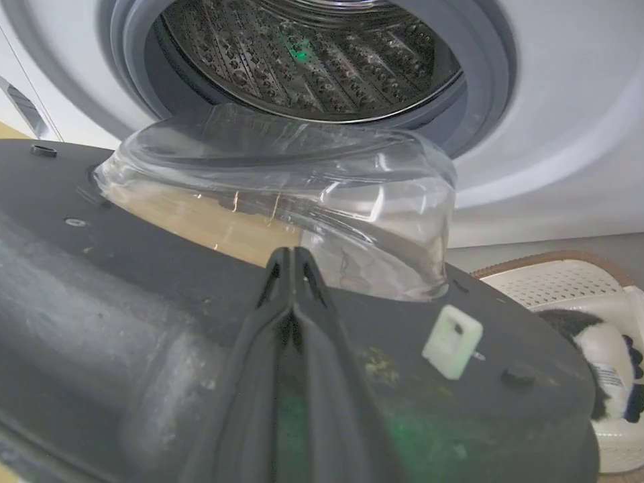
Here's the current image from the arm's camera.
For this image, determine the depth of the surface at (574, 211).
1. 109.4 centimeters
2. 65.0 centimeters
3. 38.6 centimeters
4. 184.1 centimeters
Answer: 3.
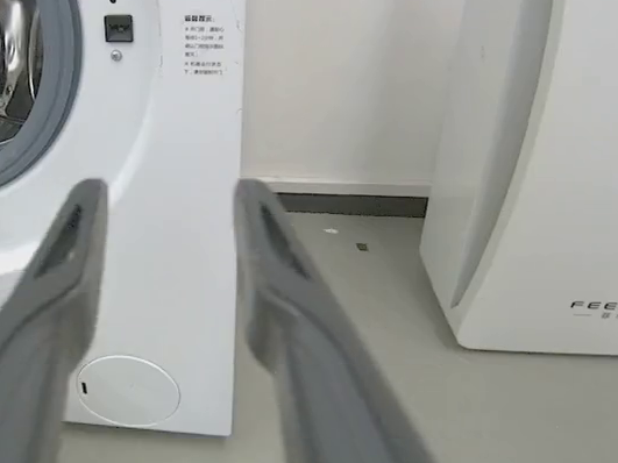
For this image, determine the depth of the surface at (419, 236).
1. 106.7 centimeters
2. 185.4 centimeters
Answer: 1.
